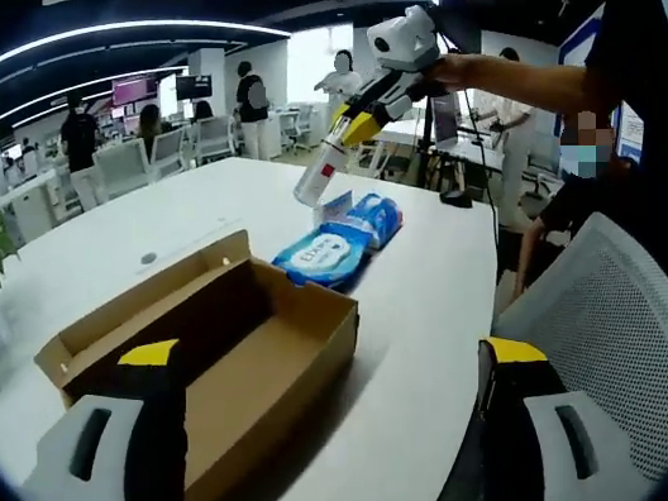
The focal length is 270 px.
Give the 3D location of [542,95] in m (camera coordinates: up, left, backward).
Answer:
(0.215, -0.306, -0.250)

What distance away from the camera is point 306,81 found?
4.82 m

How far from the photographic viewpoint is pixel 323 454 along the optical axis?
0.657 feet

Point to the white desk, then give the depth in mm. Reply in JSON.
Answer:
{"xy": [413, 343], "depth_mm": 318}

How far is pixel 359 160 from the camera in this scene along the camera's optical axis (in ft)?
8.08

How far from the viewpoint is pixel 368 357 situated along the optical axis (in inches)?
11.97

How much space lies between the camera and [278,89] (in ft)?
16.85

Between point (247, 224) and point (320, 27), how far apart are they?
18.817 ft

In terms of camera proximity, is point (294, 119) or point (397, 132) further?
point (294, 119)

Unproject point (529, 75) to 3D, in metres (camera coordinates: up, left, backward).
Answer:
(0.240, -0.282, -0.241)

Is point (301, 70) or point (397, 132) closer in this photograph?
point (397, 132)

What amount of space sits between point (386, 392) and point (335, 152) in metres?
0.28

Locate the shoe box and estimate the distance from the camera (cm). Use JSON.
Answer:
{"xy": [218, 349], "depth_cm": 29.3}

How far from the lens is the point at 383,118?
10.98 inches

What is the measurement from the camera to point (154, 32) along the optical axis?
9.148 ft

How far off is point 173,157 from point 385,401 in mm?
2799

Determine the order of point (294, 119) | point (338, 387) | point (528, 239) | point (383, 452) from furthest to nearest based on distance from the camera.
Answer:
point (294, 119), point (528, 239), point (338, 387), point (383, 452)

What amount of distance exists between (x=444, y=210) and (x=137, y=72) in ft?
23.80

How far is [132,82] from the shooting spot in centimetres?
199.7
